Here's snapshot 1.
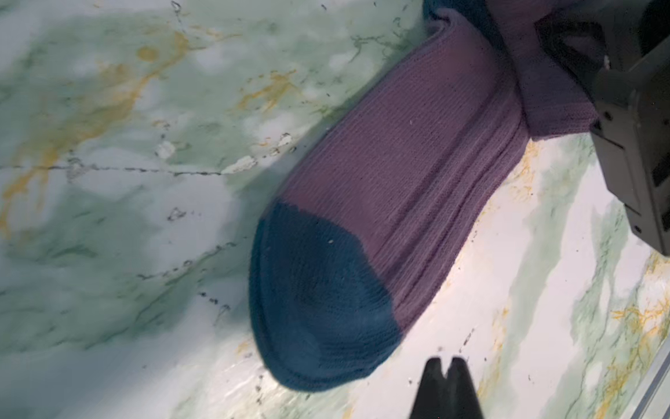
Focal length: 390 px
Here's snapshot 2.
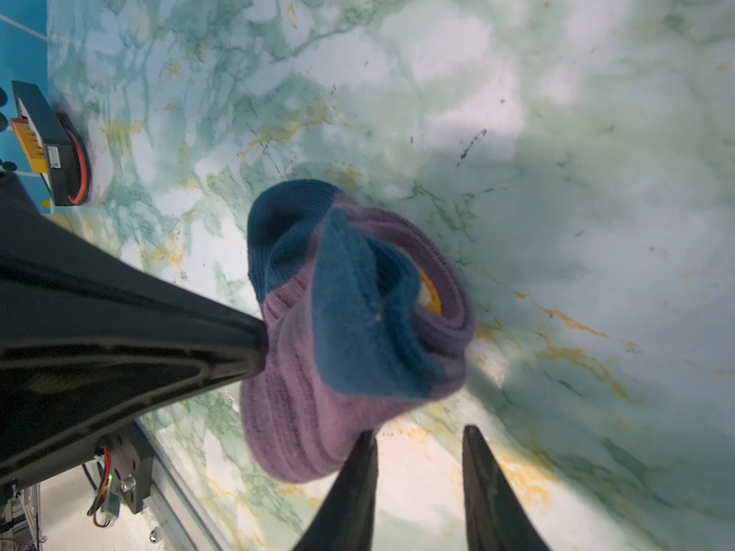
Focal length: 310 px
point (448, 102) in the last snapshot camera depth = 0.109 m
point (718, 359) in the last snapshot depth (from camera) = 0.067 m
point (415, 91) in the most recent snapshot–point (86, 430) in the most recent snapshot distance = 0.142 m
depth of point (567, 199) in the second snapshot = 0.087 m
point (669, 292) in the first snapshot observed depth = 0.247 m
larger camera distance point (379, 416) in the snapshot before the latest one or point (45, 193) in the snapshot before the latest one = Point (379, 416) in the snapshot before the latest one
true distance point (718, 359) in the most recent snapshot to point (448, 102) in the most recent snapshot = 0.110 m
